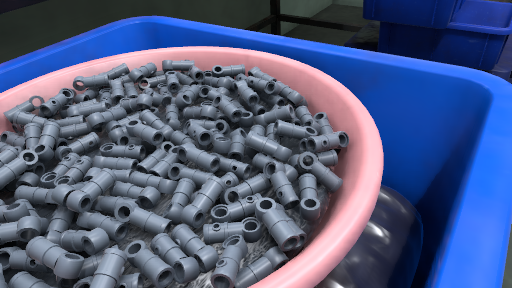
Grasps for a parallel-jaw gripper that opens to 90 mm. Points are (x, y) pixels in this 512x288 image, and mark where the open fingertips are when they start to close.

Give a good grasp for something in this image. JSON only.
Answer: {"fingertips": [[67, 176], [144, 186]]}

